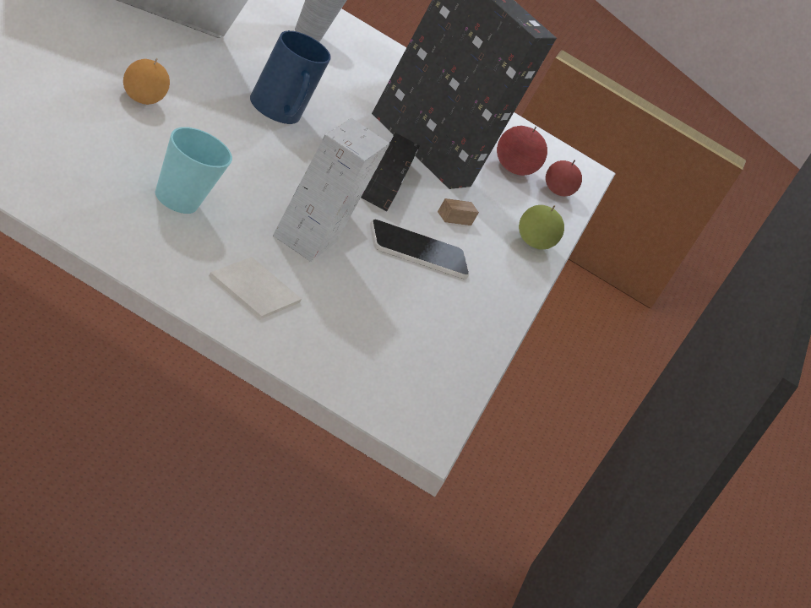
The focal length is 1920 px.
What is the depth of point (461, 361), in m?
2.631
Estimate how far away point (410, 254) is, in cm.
278.2
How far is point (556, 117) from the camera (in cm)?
471.6
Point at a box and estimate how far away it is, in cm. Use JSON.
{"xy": [390, 172], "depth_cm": 289.3}
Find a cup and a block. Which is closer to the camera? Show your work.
Cup: at (191, 169), depth ≈ 255.2 cm
Block: at (458, 212), depth ≈ 292.6 cm
Compare the depths: 255.2 < 292.6
Closer: cup
